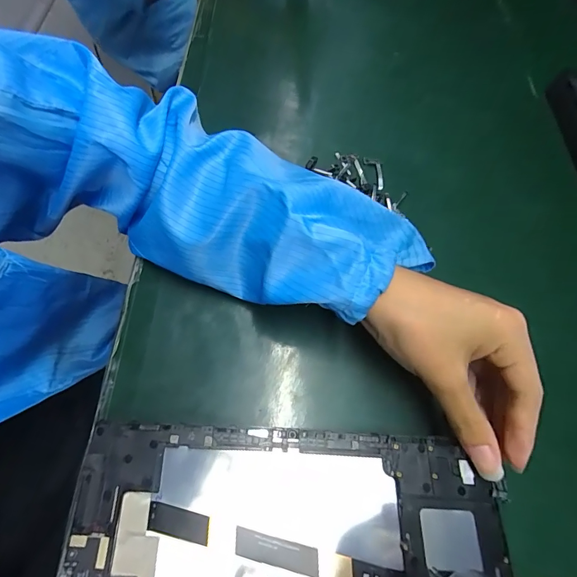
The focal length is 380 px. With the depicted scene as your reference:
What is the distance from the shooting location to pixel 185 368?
28.1 centimetres

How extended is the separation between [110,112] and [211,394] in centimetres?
20.6

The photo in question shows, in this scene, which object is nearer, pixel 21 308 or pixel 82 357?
pixel 21 308

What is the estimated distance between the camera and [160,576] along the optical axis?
0.718 feet

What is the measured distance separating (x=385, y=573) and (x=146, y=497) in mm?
157

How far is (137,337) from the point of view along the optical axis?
28.5cm

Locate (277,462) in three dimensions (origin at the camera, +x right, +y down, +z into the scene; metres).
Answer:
(-0.009, 0.103, 0.241)

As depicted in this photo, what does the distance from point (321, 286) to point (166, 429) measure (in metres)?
0.129

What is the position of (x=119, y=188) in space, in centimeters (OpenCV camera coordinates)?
(-12.8, -7.6, 26.9)

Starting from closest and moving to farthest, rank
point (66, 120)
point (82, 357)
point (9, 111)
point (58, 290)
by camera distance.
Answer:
point (9, 111), point (66, 120), point (58, 290), point (82, 357)

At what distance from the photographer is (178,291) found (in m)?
0.304

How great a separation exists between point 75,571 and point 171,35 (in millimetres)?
809

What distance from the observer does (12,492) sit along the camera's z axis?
313 mm

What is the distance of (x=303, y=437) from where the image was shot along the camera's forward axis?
248 mm

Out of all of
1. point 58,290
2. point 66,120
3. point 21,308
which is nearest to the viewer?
point 66,120

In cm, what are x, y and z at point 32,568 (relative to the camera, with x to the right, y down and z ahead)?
(-21.4, 23.0, 31.9)

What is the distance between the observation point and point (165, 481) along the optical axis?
22.7cm

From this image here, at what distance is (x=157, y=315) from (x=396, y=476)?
194 mm

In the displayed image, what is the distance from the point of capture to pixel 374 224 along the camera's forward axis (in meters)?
0.285

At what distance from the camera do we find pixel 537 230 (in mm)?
366

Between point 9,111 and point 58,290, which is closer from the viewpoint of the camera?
point 9,111

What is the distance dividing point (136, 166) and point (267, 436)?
0.197m
